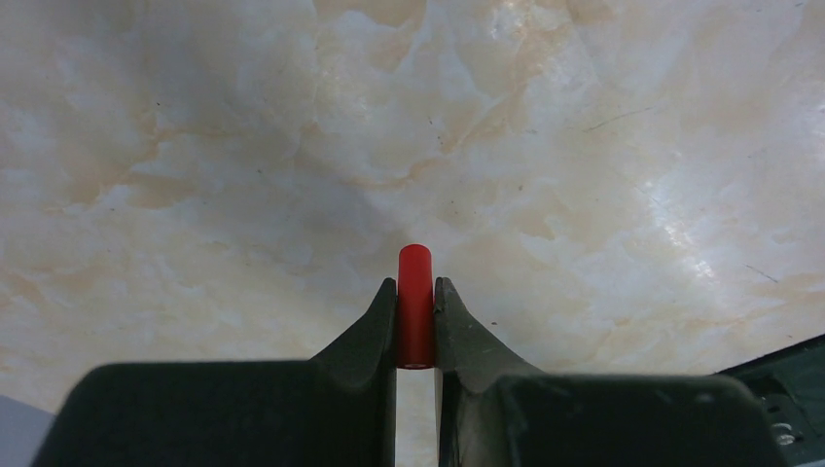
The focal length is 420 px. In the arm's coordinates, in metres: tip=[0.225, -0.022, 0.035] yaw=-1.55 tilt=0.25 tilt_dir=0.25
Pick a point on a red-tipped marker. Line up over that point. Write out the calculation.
Red-tipped marker: at (413, 313)
Going straight down, the gripper lands at: (423, 246)
Gap right in the image ≈ -0.001 m
Gap up in the image ≈ 0.012 m, after correcting for the viewing angle (in raw pixels, the point is below the landing spot)
Image right, in the arm's axes = (cos(yaw), sin(yaw)) = (cos(-1.55), sin(-1.55)) = (0.021, -1.000)
Image up, in the arm's axes = (-sin(yaw), cos(yaw)) = (1.000, 0.021)
Move = gap right * image right + gap up * image up = -0.001 * (0.021, -1.000) + 0.012 * (1.000, 0.021) = (0.012, 0.001) m
New position = tip + move = (0.225, -0.022) + (0.012, 0.001) = (0.237, -0.021) m
Distance to move = sqrt(0.012^2 + 0.001^2) = 0.012 m
Lined up before moving (within 0.02 m)? 0.012 < 0.02, so yes
